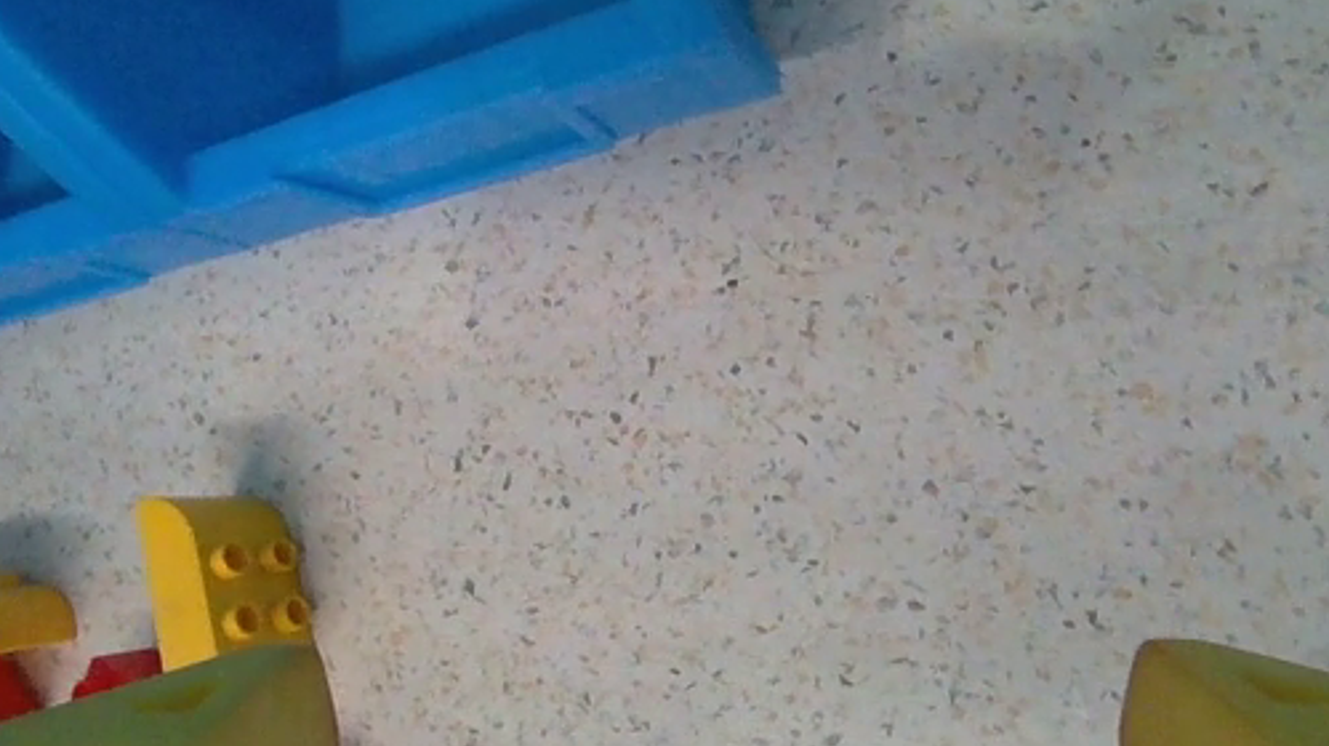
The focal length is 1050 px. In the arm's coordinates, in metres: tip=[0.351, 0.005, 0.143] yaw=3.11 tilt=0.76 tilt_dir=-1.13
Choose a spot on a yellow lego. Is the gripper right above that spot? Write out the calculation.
Yellow lego: pixel (222, 558)
Where the gripper would land: (985, 597)
Gap right in the picture ≈ -0.184 m
Gap up in the picture ≈ 0.008 m
Picture right, in the arm's axes = (cos(yaw), sin(yaw)) = (cos(3.11), sin(3.11)) = (-1.000, 0.032)
Picture up, in the arm's axes = (-sin(yaw), cos(yaw)) = (-0.032, -1.000)
Move = gap right × picture right + gap up × picture up = -0.184 × (-1.000, 0.032) + 0.008 × (-0.032, -1.000) = (0.184, -0.014) m
Goal = tip + move = (0.351, 0.005) + (0.184, -0.014) = (0.535, -0.009) m
Length of the move = √(0.184² + (-0.014)²) = 0.185 m
Lined up (within 0.02 m)? 0.185 ≥ 0.02, so no
